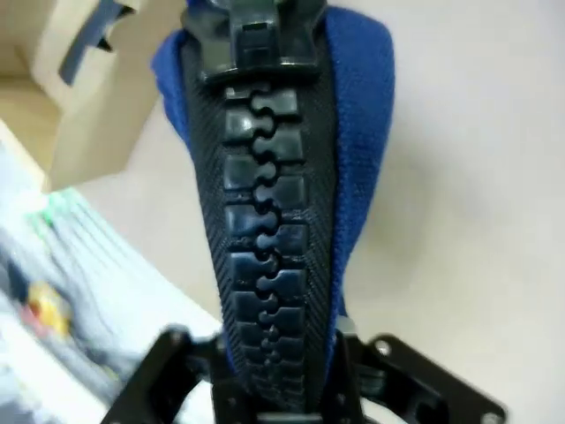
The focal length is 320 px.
Q1. For this photo, is the spot at pixel [90, 304] or the spot at pixel [207, 306] closer to the camera?
A1. spot at pixel [207, 306]

Q2. Check: the spot at pixel [290, 279] nearer than 4 cm to camera? Yes or no?
A2. No.

Q3. How far away does the spot at pixel [405, 14] sit from the point where this was shot (centimetres)? Number only.
A3. 15.9

Q4. Taking depth into account, what's the distance between the spot at pixel [90, 304] and the spot at pixel [405, 14] (centimetres)? Number only.
A4. 68.0

Q5. Which one is more in the foreground, the spot at pixel [71, 305] or the spot at pixel [191, 266]?
A5. spot at pixel [191, 266]

Q6. Estimate the distance from the camera to the spot at pixel [176, 153]. [centimetres] Number only.
A6. 23.4

Q7. Judging from the image, how far is the spot at pixel [176, 153] from the spot at pixel [290, 279] (centimetres)? Number only.
A7. 20.1

